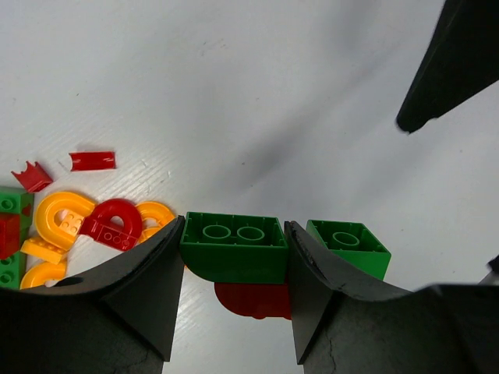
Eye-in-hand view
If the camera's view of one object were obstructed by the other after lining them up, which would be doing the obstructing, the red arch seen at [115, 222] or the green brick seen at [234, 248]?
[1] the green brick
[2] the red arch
1
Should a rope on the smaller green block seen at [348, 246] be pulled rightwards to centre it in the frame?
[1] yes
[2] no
2
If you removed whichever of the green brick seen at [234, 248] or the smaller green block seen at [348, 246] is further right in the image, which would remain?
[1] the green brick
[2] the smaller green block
1
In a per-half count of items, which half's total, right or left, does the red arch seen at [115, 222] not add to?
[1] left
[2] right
2
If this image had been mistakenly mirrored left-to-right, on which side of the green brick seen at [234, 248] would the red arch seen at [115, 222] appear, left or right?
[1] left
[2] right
2
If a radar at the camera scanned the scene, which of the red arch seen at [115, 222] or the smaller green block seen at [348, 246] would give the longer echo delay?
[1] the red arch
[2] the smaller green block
1
